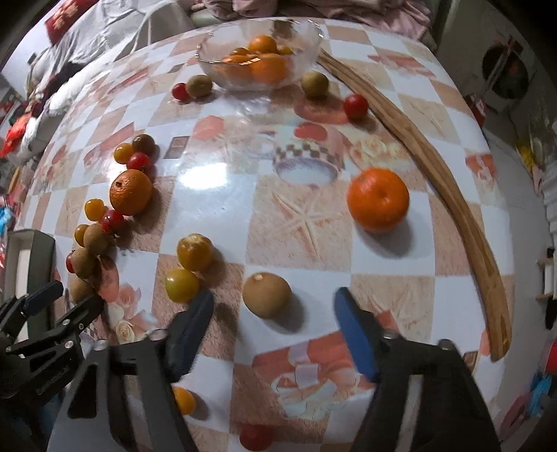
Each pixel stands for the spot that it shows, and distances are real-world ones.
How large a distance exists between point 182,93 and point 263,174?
5.58 inches

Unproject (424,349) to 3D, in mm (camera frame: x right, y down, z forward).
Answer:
(61, 45, 61)

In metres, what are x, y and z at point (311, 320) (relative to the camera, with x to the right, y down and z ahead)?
(0.023, 0.049, 0.119)

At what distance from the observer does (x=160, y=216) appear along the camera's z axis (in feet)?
0.48

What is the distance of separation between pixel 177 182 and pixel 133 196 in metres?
0.04

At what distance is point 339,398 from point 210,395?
0.09 meters

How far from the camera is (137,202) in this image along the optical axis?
134 mm

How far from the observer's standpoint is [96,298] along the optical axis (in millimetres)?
126

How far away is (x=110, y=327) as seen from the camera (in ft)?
0.42

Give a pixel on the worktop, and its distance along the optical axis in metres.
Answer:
(216, 195), 0.146 metres

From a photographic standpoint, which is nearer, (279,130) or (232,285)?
(232,285)

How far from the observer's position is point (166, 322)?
12.6 cm

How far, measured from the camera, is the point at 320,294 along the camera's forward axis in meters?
0.12

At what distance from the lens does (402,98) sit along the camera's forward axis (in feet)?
0.52

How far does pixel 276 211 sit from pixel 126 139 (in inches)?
7.60

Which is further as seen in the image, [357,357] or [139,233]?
[139,233]

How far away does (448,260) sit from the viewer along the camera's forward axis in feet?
0.38

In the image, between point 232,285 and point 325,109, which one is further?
point 325,109
